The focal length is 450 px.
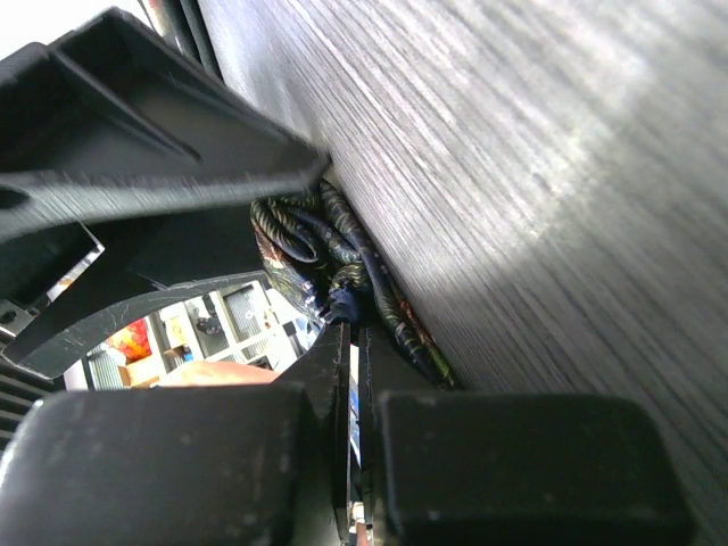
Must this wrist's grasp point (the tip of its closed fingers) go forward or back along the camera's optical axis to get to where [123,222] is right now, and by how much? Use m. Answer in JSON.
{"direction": "forward", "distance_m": 0.027}

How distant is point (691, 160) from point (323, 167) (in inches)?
4.20

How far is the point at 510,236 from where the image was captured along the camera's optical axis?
0.06m

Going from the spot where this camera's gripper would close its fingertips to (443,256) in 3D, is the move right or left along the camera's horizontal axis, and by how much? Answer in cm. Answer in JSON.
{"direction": "right", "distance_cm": 1.8}

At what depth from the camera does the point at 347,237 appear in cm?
13.3

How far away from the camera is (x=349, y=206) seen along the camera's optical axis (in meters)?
0.14

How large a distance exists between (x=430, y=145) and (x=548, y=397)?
1.94 inches

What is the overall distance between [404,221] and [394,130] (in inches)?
0.86

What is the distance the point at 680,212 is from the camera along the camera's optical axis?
0.124 feet

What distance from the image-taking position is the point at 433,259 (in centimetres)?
9.3

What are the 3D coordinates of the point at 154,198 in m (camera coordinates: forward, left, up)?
(0.123, 0.059, 0.021)

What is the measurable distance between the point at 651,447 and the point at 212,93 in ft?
0.47

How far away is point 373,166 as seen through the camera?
101mm

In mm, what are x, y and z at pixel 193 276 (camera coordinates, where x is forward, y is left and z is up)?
(165, 64, -2)

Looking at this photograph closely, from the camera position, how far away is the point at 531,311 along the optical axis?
0.217 ft

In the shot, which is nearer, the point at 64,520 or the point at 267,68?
the point at 64,520

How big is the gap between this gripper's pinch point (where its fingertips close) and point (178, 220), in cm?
8.6

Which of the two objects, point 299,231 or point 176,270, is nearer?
point 299,231

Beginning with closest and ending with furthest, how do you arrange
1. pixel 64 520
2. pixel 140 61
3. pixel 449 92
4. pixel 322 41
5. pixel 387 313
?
pixel 64 520
pixel 449 92
pixel 322 41
pixel 387 313
pixel 140 61

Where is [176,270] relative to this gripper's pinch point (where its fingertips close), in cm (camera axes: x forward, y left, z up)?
(1.7, 6.8, 1.9)

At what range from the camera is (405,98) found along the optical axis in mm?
74

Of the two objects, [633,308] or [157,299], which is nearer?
[633,308]

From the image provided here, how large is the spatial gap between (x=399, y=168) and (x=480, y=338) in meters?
0.04

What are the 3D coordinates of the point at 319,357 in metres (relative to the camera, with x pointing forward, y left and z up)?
(0.103, 0.011, -0.020)

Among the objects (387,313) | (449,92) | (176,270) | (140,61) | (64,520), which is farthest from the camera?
(176,270)

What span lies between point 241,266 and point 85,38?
84 mm

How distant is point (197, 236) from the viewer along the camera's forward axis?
6.82 inches
